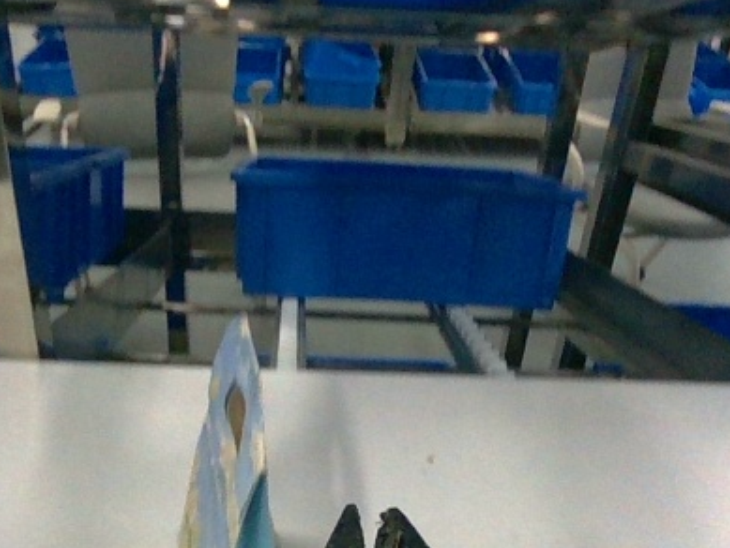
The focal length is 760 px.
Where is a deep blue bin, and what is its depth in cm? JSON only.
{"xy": [329, 228], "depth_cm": 99.6}
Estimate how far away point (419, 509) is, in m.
0.498
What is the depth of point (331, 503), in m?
0.498
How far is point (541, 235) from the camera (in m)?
0.995
